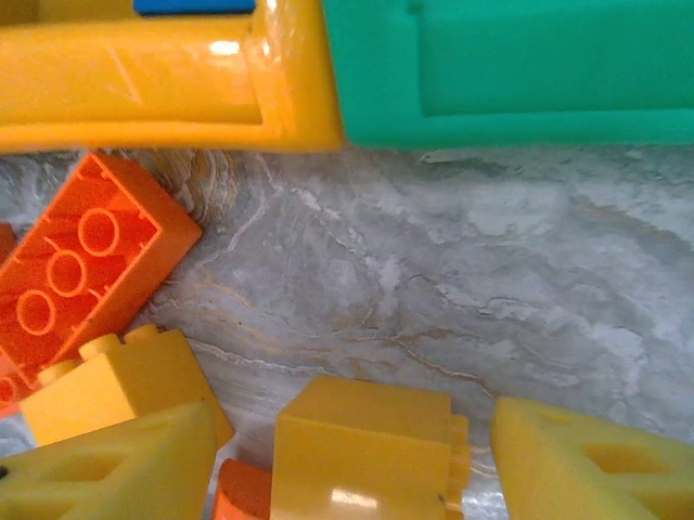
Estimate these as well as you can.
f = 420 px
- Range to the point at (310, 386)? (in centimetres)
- About 11.5 centimetres
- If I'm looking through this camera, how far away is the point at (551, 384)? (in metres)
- About 0.110 metres
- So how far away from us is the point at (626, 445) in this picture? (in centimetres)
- About 6.9 centimetres
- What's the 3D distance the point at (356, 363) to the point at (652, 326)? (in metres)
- About 0.077 metres
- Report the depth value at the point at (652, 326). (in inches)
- About 4.1 inches
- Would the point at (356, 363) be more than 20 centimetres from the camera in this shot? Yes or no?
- No
